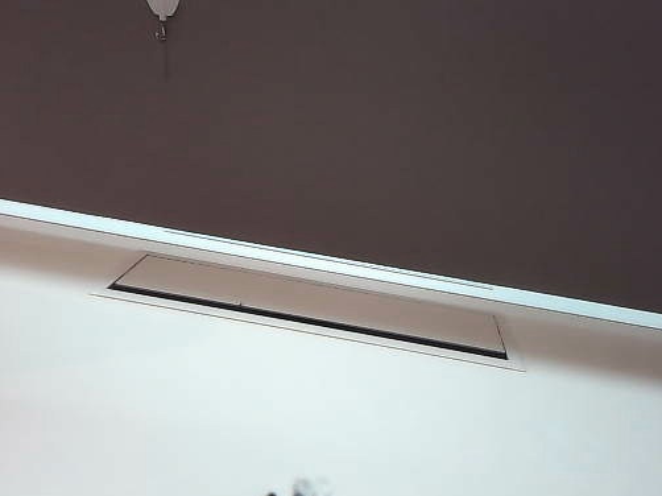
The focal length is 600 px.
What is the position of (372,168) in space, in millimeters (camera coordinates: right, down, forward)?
(43, -82, 620)

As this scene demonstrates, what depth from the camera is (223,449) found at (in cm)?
37.3

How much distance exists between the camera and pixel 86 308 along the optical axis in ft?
1.691

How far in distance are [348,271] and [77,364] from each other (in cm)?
30.9

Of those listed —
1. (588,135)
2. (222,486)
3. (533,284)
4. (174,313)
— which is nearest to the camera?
(222,486)

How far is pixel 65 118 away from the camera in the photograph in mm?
635

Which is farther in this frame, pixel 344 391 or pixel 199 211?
pixel 199 211

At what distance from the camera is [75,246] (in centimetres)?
63.8

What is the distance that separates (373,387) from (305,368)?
56mm

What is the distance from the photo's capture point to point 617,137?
1.919 feet

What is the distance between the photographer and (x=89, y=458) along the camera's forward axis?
350 mm

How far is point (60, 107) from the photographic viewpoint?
632mm

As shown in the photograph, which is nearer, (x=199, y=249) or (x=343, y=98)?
(x=343, y=98)

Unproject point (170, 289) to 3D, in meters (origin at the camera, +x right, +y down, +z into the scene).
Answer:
(-0.151, 0.039, 0.568)

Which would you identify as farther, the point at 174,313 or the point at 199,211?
the point at 199,211

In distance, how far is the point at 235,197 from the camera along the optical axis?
0.647 meters

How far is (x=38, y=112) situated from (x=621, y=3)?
57.6 cm

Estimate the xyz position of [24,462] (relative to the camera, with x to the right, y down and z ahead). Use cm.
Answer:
(-17.3, 12.1, 34.0)

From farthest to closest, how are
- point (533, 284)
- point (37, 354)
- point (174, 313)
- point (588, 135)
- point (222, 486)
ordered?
point (533, 284) > point (588, 135) > point (174, 313) > point (37, 354) > point (222, 486)

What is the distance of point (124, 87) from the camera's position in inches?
24.32

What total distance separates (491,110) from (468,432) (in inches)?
12.49

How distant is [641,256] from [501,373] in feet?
0.765

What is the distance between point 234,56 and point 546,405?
42.9cm
